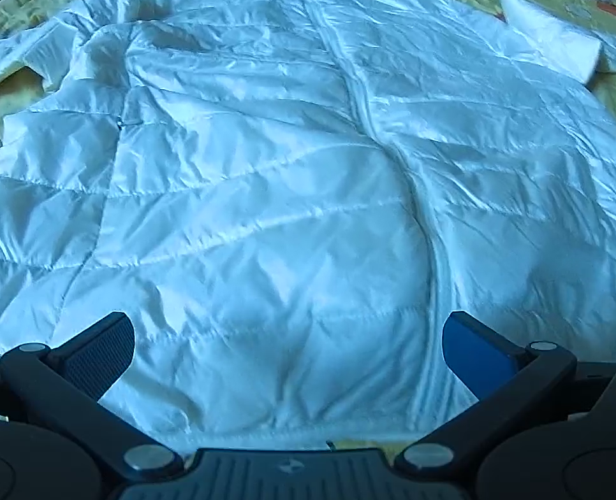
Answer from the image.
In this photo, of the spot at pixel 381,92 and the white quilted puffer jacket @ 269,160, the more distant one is the spot at pixel 381,92.
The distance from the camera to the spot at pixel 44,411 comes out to 70 mm.
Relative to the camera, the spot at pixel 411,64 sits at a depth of 422 mm.
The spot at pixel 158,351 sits 185 mm from the camera.
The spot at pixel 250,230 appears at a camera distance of 218 mm.
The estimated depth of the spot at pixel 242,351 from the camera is 185 mm.
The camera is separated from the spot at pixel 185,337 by 187 mm.
